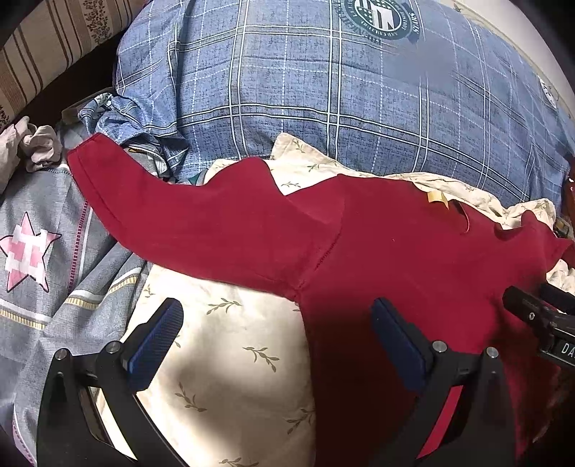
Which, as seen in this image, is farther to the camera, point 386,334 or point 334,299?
point 334,299

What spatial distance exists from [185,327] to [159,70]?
1.292 ft

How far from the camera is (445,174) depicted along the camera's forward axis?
11.24 inches

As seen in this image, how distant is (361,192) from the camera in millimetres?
238

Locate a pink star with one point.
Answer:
(29, 248)

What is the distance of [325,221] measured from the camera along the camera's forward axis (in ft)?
0.612

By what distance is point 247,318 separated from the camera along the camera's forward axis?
0.479 ft

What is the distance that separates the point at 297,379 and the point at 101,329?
0.167 metres

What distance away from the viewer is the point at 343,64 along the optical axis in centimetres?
24.8

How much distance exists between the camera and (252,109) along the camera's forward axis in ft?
0.946

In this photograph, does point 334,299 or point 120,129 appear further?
point 120,129

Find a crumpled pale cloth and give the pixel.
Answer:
(36, 147)

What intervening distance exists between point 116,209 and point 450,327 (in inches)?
14.06

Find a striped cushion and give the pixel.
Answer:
(47,43)

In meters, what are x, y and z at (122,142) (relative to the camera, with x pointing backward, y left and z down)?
(-0.259, 0.239, -0.142)

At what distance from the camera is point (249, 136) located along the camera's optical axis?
0.313m

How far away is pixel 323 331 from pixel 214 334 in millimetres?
73

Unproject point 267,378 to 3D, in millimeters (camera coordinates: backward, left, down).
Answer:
(-112, 5, 87)

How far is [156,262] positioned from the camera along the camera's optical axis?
18.3 centimetres

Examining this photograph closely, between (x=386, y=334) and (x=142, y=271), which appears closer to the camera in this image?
(x=386, y=334)
